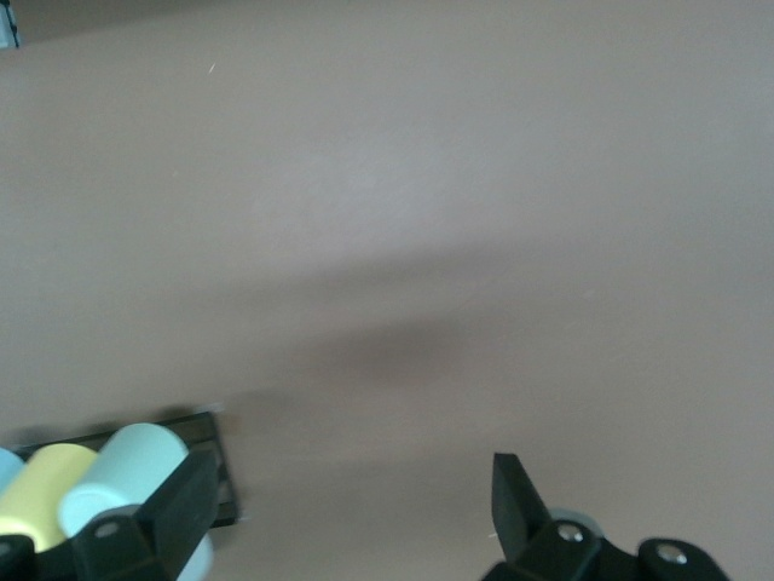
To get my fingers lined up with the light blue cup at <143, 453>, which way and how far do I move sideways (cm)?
left: 20.2

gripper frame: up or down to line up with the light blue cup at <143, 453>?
down

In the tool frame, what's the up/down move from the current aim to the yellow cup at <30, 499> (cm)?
down: 13.2

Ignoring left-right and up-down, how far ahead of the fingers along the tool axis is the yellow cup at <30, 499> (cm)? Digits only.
20.1

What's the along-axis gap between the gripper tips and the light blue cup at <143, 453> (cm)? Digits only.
23.2

